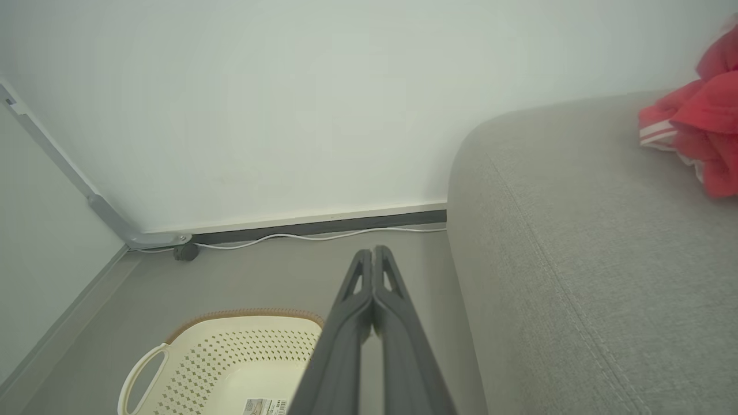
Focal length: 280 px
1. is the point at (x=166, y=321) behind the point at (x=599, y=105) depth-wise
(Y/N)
Y
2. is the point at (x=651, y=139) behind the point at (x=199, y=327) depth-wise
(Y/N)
N
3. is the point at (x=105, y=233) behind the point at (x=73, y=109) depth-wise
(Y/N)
Y
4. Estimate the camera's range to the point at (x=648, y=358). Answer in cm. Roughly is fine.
about 16 centimetres
